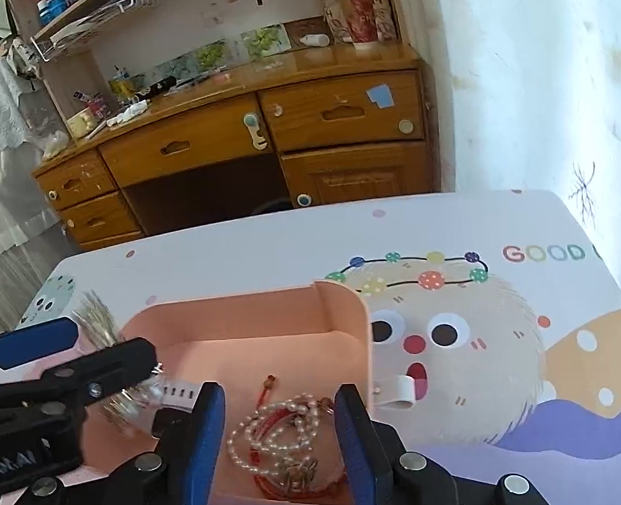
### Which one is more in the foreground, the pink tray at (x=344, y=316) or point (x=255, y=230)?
pink tray at (x=344, y=316)

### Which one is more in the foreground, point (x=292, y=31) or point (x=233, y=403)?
point (x=233, y=403)

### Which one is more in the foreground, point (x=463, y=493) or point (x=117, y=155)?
point (x=463, y=493)

